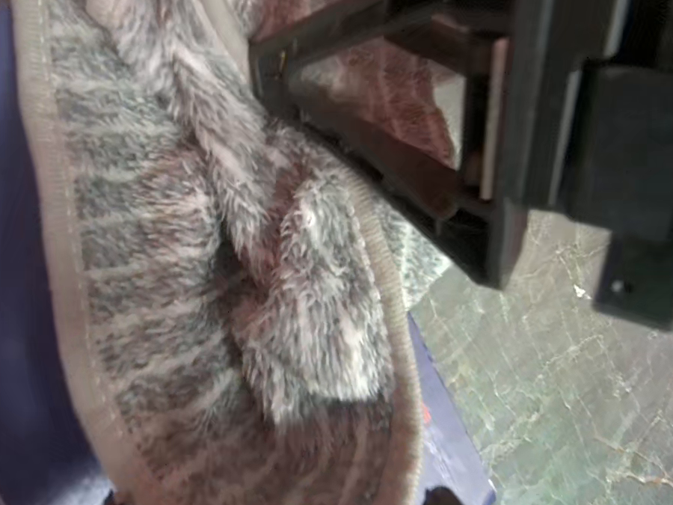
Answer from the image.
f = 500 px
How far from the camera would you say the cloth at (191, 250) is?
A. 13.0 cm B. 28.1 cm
A
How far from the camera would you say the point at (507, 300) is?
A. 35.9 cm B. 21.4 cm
B
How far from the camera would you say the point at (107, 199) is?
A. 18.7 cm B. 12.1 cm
B
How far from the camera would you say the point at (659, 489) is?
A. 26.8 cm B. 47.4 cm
A
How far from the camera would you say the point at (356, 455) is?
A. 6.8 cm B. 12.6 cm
B
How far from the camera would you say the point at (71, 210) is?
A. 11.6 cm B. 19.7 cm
A
